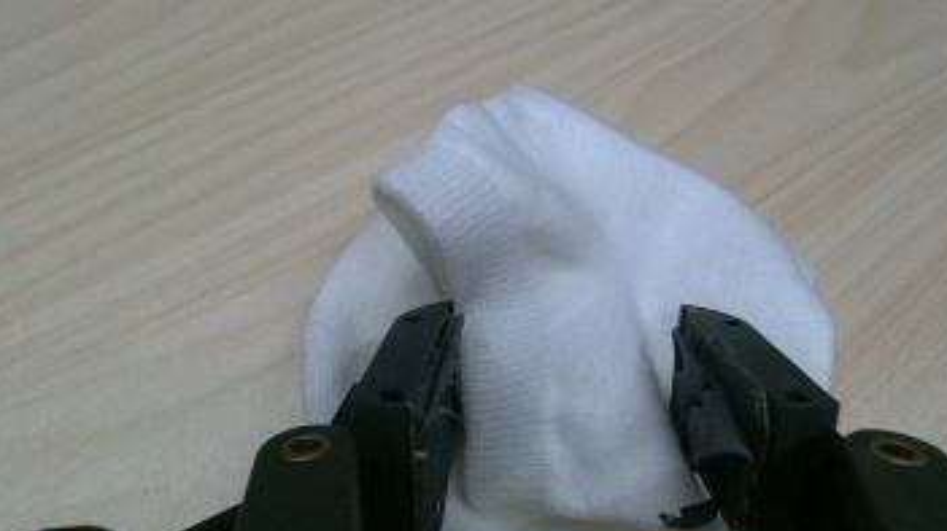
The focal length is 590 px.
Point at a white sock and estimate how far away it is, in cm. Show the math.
Position in the image: (567, 233)
Edges: (395, 167), (701, 501)
Span in pixels = √((701 - 395)² + (501 - 167)²) = 453 px
True span ≈ 6.8 cm
Depth = focal length × true span / span in pixels = 590 × 6.8 / 453 = 8.9 cm
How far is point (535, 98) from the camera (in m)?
0.11
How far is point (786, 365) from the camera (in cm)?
7.7
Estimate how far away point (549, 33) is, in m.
0.17
